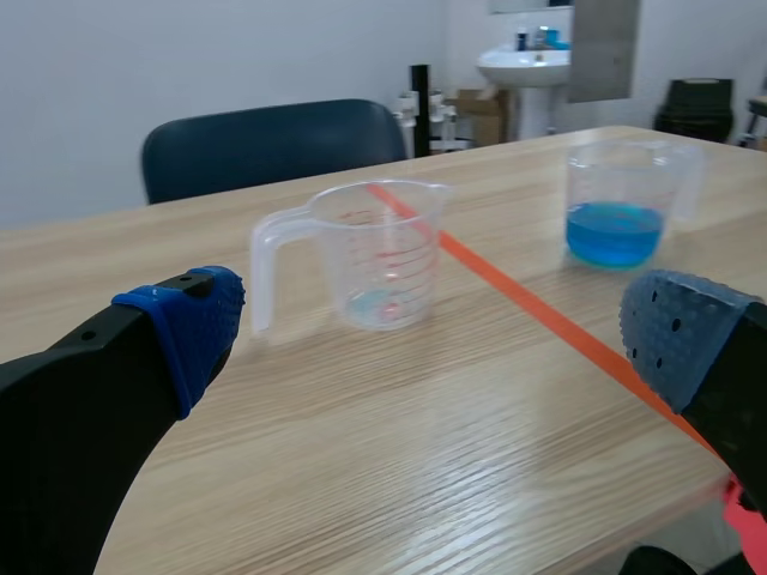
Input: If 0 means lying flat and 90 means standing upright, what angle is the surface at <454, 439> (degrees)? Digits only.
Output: 0
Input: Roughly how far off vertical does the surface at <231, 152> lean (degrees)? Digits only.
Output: 26
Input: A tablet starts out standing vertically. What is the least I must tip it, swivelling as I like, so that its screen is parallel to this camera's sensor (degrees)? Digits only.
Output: 29
